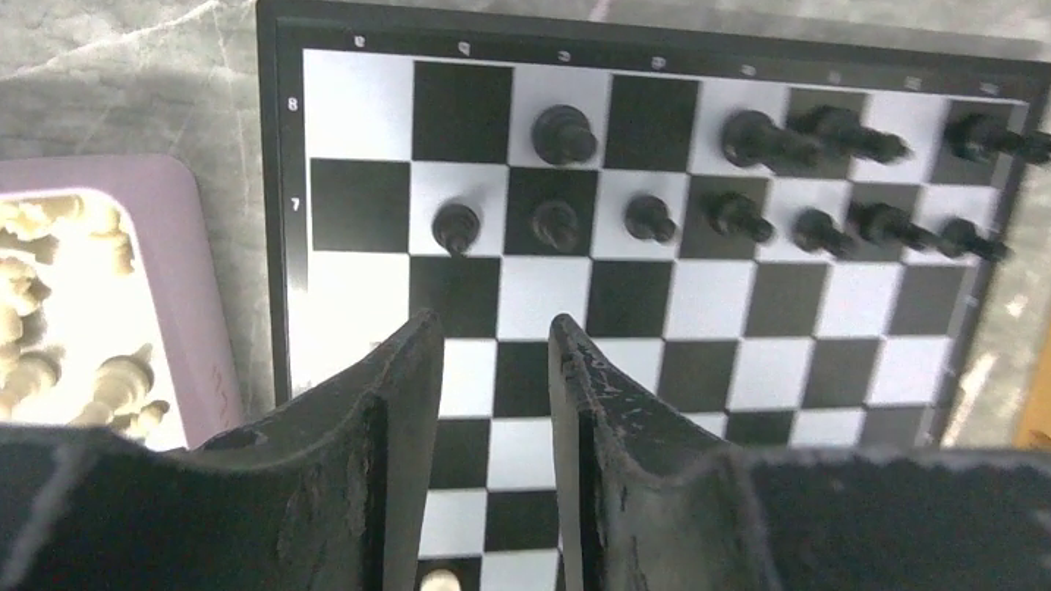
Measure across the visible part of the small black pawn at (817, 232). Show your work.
Real size ≈ 2.2 cm
Edge pixels: (797, 223), (852, 250)
Size in pixels = sqrt((852 - 797)^2 + (250 - 223)^2) = 61 px
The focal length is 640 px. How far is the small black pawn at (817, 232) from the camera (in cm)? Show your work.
Distance from the camera = focal length * real size / size in pixels = 640 * 2.2 / 61 = 23.1 cm
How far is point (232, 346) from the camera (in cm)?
23.2
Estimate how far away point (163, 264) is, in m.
0.180
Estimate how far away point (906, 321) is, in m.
0.255
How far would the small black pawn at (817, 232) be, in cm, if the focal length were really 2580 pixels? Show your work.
Distance from the camera = focal length * real size / size in pixels = 2580 * 2.2 / 61 = 93.0 cm
